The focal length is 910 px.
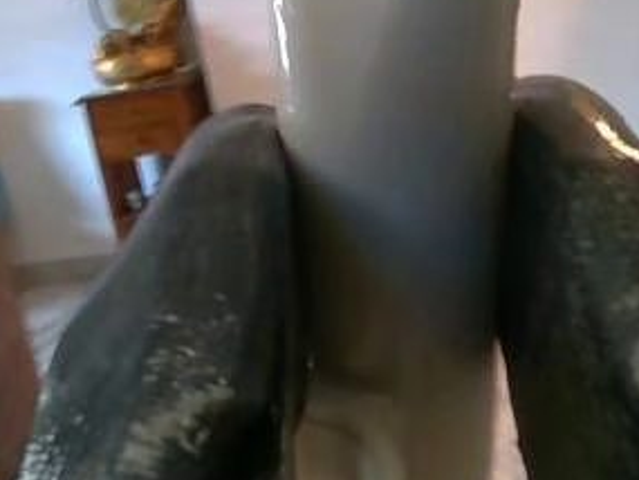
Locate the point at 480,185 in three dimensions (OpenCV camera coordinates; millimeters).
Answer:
(13, -5, 77)

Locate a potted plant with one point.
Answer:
[131, 10]

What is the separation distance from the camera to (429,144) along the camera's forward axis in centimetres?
7.5

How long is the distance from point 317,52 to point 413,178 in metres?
0.01

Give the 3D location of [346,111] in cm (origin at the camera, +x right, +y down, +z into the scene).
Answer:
(0.2, -1.1, 7.6)

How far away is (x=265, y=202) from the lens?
0.07 m

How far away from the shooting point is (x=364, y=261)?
8.1cm

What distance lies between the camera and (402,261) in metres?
0.08

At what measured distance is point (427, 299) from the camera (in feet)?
0.27

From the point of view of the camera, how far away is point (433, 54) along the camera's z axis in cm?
7.3

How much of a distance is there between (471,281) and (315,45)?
0.03 metres

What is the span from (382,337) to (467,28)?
0.096ft

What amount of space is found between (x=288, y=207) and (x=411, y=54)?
17 mm

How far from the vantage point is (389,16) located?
0.236ft

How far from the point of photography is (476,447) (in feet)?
0.31
